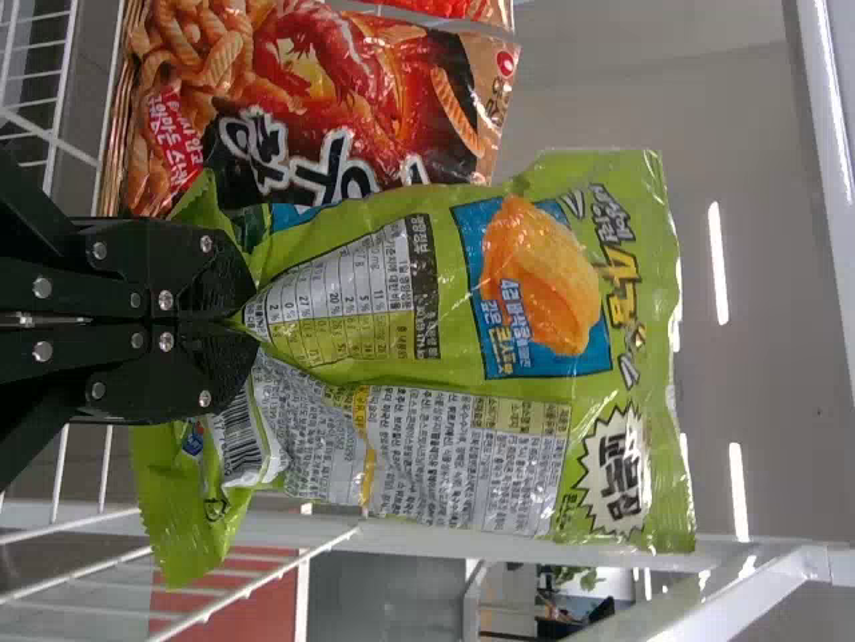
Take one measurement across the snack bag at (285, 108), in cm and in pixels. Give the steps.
Real size ≈ 19.2 cm
Opposite edges: (132, 108), (506, 108)
Apparent size = 506 - 132 = 374 px
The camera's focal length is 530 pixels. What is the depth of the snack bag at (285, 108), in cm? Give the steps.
Distance from the camera = focal length * real size / apparent size = 530 * 19.2 / 374 = 27.2 cm
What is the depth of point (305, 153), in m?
0.261
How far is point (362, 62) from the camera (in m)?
0.263
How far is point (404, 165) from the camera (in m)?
0.269
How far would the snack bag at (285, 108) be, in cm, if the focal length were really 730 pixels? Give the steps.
Distance from the camera = focal length * real size / apparent size = 730 * 19.2 / 374 = 37.5 cm
